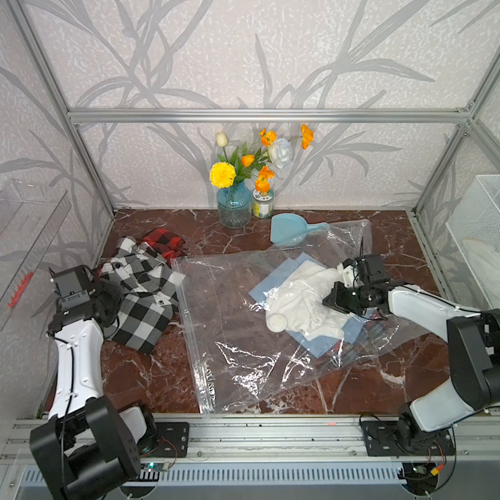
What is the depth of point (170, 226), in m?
1.189
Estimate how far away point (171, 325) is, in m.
0.936
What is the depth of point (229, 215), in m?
1.135
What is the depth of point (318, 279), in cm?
98.2
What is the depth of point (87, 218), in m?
1.123
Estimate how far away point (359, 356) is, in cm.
86.1
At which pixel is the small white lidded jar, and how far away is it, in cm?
(262, 208), 117.5 cm
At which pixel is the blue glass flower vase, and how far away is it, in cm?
(235, 211), 110.0 cm
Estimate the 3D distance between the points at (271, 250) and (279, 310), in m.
0.250
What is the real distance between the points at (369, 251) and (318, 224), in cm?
20.1
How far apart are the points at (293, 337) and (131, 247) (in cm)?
53.3
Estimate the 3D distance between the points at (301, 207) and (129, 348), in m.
0.780
